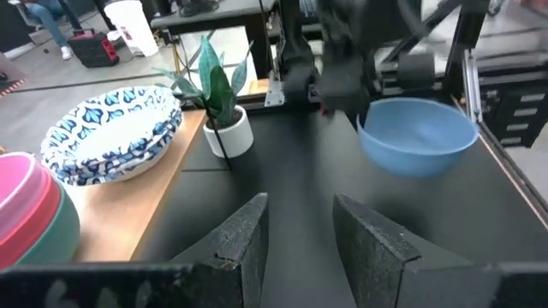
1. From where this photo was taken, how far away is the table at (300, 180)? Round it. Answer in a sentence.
It's about 21 inches away.
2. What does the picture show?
A gripper's dark jaws point over a black work surface with a potted plant, a light blue bowl near another robot arm, and more bowls on the left.
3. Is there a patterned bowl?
Yes, a blue and white one.
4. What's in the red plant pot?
The plant pot is white, not red, and it holds a plant with green leaves.
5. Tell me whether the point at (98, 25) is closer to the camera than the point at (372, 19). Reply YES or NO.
NO
